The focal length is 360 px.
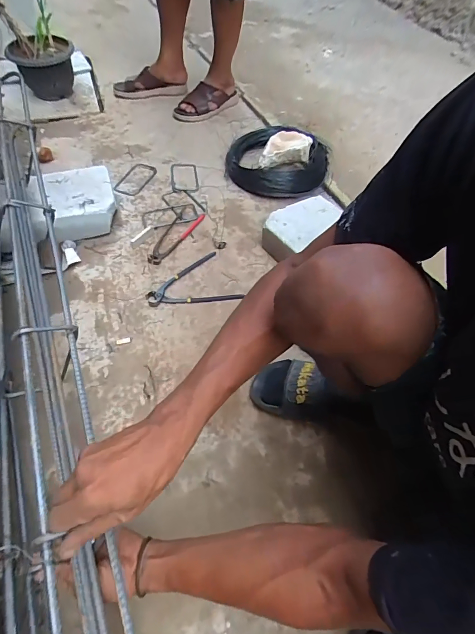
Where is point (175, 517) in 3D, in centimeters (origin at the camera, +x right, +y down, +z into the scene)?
(-9.4, 30.1, 54.0)

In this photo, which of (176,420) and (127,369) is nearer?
(176,420)

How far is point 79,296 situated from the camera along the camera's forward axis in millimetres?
792

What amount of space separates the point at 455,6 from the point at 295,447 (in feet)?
6.73

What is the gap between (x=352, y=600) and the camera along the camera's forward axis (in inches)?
11.57

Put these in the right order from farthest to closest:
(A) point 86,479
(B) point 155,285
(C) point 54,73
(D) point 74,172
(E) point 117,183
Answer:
(C) point 54,73 > (E) point 117,183 > (D) point 74,172 > (B) point 155,285 > (A) point 86,479

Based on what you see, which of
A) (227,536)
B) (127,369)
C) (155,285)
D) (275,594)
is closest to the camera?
(275,594)

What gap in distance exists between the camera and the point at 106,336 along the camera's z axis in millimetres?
732

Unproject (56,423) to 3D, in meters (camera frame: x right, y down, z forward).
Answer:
(-0.242, 0.142, 0.479)

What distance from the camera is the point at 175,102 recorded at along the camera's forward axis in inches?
51.76

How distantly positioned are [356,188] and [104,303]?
0.81m

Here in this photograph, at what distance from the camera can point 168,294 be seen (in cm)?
79.9

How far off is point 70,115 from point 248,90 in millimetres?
657

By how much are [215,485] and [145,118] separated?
122.9 cm

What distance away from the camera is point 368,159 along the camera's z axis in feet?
3.75

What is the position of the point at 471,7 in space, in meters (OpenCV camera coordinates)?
(1.011, -1.336, 1.550)

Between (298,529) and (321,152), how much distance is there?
1047mm

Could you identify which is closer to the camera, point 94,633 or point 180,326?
point 94,633

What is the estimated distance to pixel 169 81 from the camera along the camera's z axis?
136.5 cm

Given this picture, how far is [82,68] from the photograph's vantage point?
1.42 metres

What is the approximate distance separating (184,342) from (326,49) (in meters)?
1.67

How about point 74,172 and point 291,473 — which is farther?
point 74,172

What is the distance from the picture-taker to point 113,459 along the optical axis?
0.31 m
